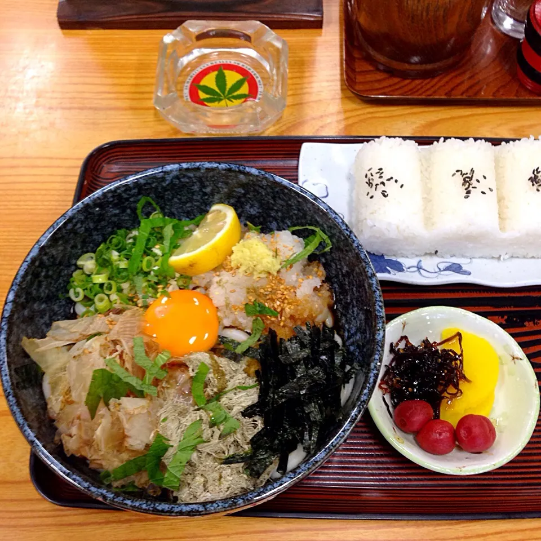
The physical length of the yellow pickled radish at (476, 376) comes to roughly 4.7 cm.
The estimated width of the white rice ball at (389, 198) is 4.2 cm.
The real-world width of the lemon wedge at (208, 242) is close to 2.1 cm.
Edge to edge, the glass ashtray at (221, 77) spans 7.8 cm.
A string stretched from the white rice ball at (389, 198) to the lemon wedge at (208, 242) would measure 12.2 cm.
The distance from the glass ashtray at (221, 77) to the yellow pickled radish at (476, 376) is 27.1 cm.
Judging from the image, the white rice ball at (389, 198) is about 7.1 cm long.
